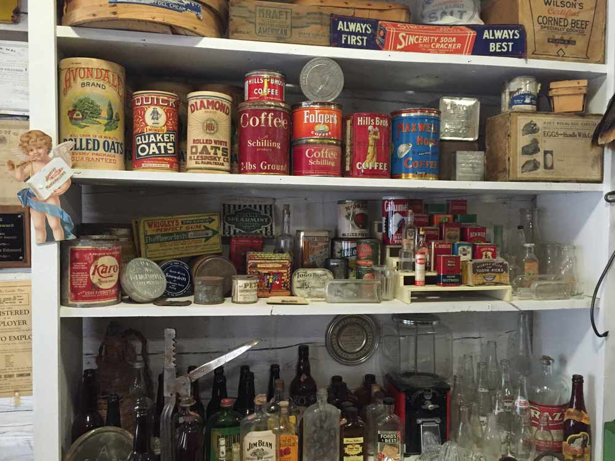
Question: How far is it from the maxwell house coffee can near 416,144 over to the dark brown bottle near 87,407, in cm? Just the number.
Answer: 100.1

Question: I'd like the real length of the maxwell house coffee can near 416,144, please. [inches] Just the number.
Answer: 6.7

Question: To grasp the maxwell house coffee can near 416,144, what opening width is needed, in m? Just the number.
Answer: 0.113

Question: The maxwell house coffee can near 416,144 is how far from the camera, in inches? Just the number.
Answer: 65.0

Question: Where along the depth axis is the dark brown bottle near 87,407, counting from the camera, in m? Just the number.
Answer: 1.623

